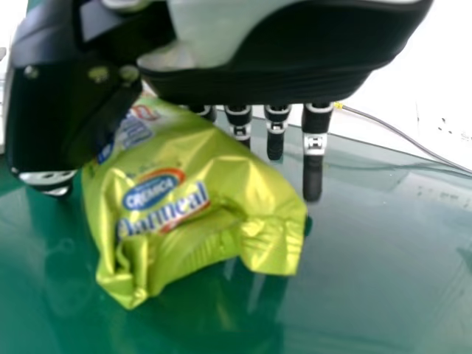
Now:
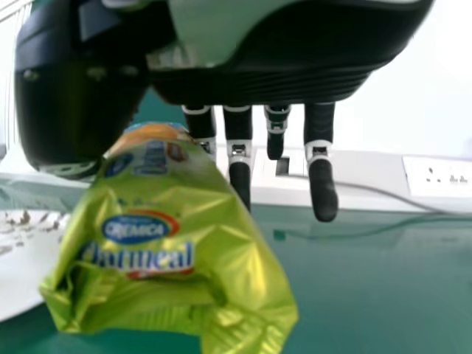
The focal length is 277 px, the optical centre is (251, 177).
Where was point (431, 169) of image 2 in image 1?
[443, 120]
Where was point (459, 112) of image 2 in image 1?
out of view
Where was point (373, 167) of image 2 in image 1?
[386, 104]
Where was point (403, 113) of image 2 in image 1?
[424, 59]
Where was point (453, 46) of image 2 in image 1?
out of view
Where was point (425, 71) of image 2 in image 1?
[452, 23]
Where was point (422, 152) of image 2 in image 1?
[437, 102]
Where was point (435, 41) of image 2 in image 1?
out of view
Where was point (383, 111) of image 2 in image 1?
[404, 52]
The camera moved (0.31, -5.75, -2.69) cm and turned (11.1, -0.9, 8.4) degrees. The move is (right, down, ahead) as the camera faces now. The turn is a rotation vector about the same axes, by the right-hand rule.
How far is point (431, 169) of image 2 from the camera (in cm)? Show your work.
Match in image 1: (443, 120)
Lens distortion: too large to triangulate
Estimated depth ≈ 49.7 cm
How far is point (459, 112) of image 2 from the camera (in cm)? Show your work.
Match in image 1: out of view, so can't triangulate
Estimated depth ≈ 49.6 cm
